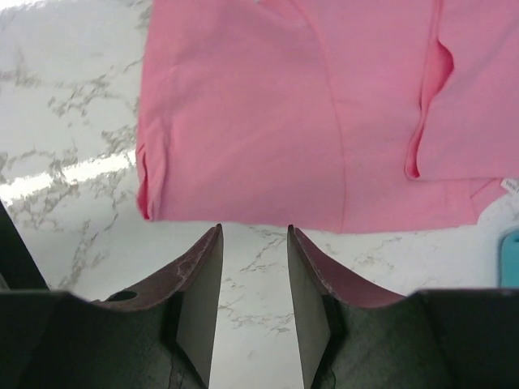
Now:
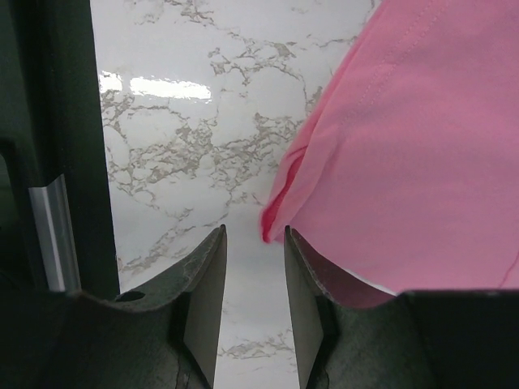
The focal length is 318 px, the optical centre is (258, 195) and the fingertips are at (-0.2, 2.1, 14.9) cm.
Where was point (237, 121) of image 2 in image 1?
[91, 143]
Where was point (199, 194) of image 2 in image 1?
[89, 207]
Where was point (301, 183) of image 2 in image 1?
[152, 168]
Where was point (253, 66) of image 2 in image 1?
[83, 100]
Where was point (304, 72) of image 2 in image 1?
[121, 92]
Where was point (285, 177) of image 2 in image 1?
[143, 169]
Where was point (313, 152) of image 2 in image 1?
[150, 143]
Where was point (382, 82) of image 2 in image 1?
[175, 78]
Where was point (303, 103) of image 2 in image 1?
[131, 112]
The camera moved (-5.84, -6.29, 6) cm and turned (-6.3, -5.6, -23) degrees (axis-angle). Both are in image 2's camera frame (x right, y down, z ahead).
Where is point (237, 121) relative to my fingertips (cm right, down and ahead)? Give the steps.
Match in image 1: (91, 143)
Lens distortion: small
Without the rotation = (91, 143) rotated by (6.3, 5.6, 23) degrees = (163, 55)
Shift in x = 163 − 237 = -74 px
Pixels from centre = 163 − 258 = -95 px
Depth = (focal length × move right − pixels from centre × move ahead) ÷ shift = (318 × (-5.84) − (-95) × 6) ÷ (-74) = (-1857.12 − (-570)) ÷ (-74) = -1287.12 ÷ (-74) = 17.4 cm
Right of the camera = (x − centre x) × depth ÷ focal length = (237 − 258) × 17.4 ÷ 318 = -1.1 cm
Down from the camera = (y − centre y) × depth ÷ focal length = (121 − 195) × 17.4 ÷ 318 = -4.0 cm
From the fingertips = (right, down, depth) − fingertips = (-1.1, -4.0, 17.4) − (-0.2, 2.1, 14.9) = (-0.9, -6.1, 2.5) cm
Between the fingers? no
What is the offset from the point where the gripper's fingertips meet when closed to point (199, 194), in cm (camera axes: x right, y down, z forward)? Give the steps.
Match in image 1: (89, 207)
Lens distortion: small
Without the rotation = (89, 207) rotated by (6.3, 5.6, 23) degrees = (140, 114)
Shift in y = 114 − 194 = -80 px
Pixels from centre = 114 − 195 = -81 px
Depth = (focal length × move down − pixels from centre × move ahead) ÷ shift = (318 × (-6.29) − (-81) × 6) ÷ (-80) = (-2000.22 − (-486)) ÷ (-80) = -1514.22 ÷ (-80) = 18.9 cm
Right of the camera = (x − centre x) × depth ÷ focal length = (199 − 258) × 18.9 ÷ 318 = -3.5 cm
Down from the camera = (y − centre y) × depth ÷ focal length = (194 − 195) × 18.9 ÷ 318 = -0.1 cm
From the fingertips = (right, down, depth) − fingertips = (-3.5, -0.1, 18.9) − (-0.2, 2.1, 14.9) = (-3.3, -2.2, 4.0) cm
Between the fingers? no
